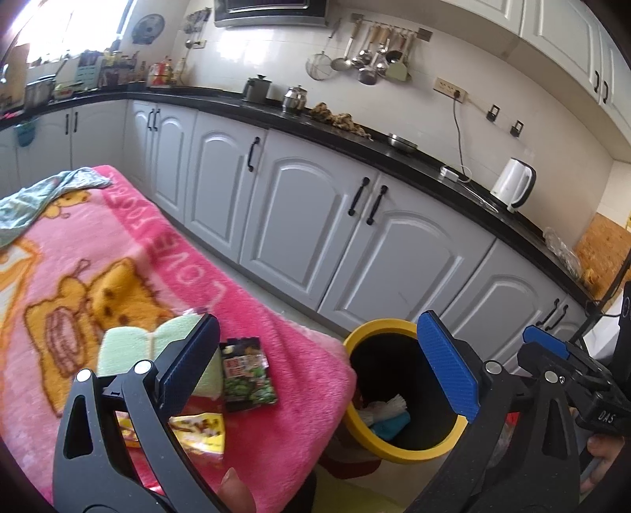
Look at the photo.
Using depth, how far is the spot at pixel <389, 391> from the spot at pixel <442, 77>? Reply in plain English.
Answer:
The spot at pixel <442, 77> lies at a distance from the spot at pixel <389, 391> of about 1297 mm.
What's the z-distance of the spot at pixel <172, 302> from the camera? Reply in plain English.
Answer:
From where the picture was taken, the spot at pixel <172, 302> is about 259 mm away.
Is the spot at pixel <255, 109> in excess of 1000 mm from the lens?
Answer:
no
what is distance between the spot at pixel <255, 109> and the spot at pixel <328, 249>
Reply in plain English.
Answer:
A straight line from the spot at pixel <255, 109> to the spot at pixel <328, 249> would be 548 mm long.
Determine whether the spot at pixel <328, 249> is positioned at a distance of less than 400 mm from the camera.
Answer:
no
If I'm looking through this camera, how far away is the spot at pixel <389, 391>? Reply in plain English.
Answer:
The spot at pixel <389, 391> sits 481 mm from the camera.
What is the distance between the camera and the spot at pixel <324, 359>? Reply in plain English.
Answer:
The distance from the camera to the spot at pixel <324, 359> is 267 mm.
